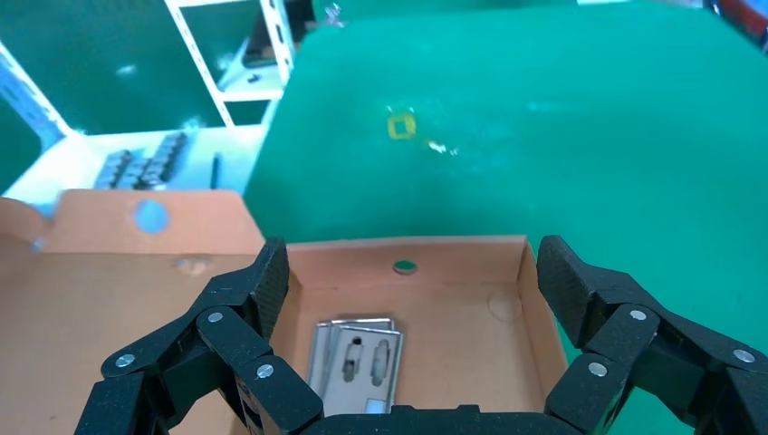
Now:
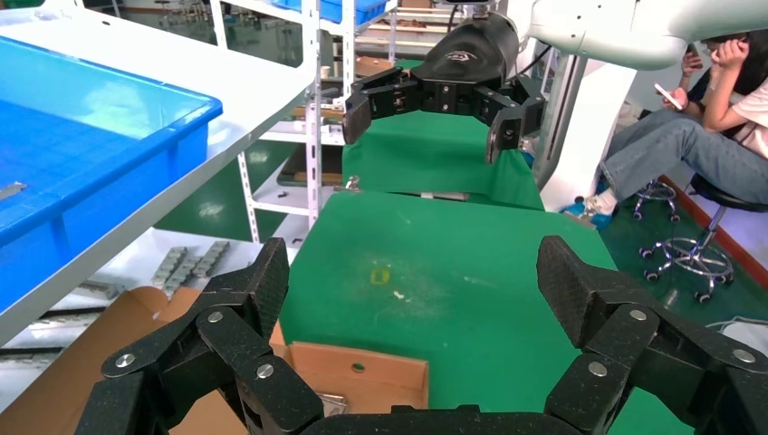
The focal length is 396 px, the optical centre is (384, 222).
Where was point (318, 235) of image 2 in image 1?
[297, 90]
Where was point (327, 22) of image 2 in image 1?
out of view
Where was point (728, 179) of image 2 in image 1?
out of view
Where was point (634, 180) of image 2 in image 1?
out of view
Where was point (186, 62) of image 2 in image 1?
out of view
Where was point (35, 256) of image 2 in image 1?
out of view
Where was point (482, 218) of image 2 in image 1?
[531, 25]
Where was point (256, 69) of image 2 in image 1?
out of view
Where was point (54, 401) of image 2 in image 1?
out of view
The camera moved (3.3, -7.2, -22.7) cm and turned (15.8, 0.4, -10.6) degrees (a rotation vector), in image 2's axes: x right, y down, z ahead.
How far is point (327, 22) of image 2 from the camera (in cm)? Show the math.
Same point in image 1: out of view, so can't triangulate
Depth ≈ 113.0 cm
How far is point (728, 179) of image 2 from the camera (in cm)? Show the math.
Same point in image 1: out of view, so can't triangulate
Depth ≈ 161.4 cm
